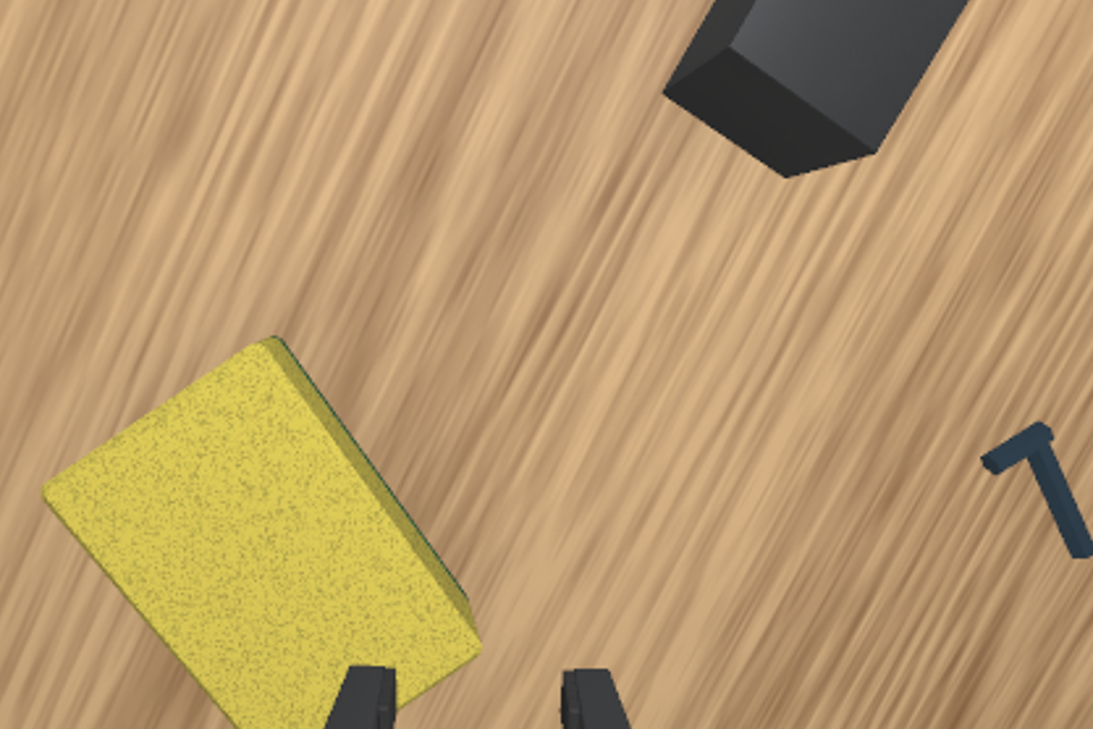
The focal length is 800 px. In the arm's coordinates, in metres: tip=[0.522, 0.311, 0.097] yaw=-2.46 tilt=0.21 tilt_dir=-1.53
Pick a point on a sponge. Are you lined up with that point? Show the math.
Sponge: at (266, 549)
Going straight down, the gripper lands at: (444, 550)
Offset right in the image: about -0.053 m
Offset up in the image: about 0.014 m
Image right, in the arm's axes = (cos(yaw), sin(yaw)) = (cos(-2.46), sin(-2.46)) = (-0.777, -0.630)
Image up, in the arm's axes = (-sin(yaw), cos(yaw)) = (0.630, -0.777)
Move = offset right * image right + offset up * image up = -0.053 * (-0.777, -0.630) + 0.014 * (0.630, -0.777) = (0.050, 0.023) m
Goal = tip + move = (0.522, 0.311) + (0.050, 0.023) = (0.572, 0.334) m
Distance to move = sqrt(0.050^2 + 0.023^2) = 0.055 m
Lined up (within 0.02 m)? 0.055 >= 0.02, so no
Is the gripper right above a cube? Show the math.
Cube: at (821, 32)
Going straight down, the gripper lands at: (444, 550)
Offset right in the image: about 0.092 m
Offset up in the image: about 0.153 m
Image right, in the arm's axes = (cos(yaw), sin(yaw)) = (cos(-2.46), sin(-2.46)) = (-0.777, -0.630)
Image up, in the arm's axes = (-sin(yaw), cos(yaw)) = (0.630, -0.777)
Move = offset right * image right + offset up * image up = 0.092 * (-0.777, -0.630) + 0.153 * (0.630, -0.777) = (0.025, -0.177) m
Goal = tip + move = (0.522, 0.311) + (0.025, -0.177) = (0.547, 0.134) m
Distance to move = sqrt(0.025^2 + (-0.177)^2) = 0.179 m
Lined up (within 0.02 m)? 0.179 >= 0.02, so no
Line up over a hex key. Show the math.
Hex key: at (1049, 483)
Going straight down, the gripper lands at: (444, 550)
Offset right in the image: about 0.218 m
Offset up in the image: about 0.023 m
Image right, in the arm's axes = (cos(yaw), sin(yaw)) = (cos(-2.46), sin(-2.46)) = (-0.777, -0.630)
Image up, in the arm's axes = (-sin(yaw), cos(yaw)) = (0.630, -0.777)
Move = offset right * image right + offset up * image up = 0.218 * (-0.777, -0.630) + 0.023 * (0.630, -0.777) = (-0.155, -0.155) m
Goal = tip + move = (0.522, 0.311) + (-0.155, -0.155) = (0.367, 0.156) m
Distance to move = sqrt((-0.155)^2 + (-0.155)^2) = 0.219 m
Lined up before moving (within 0.02 m)? 0.219 >= 0.02, so no
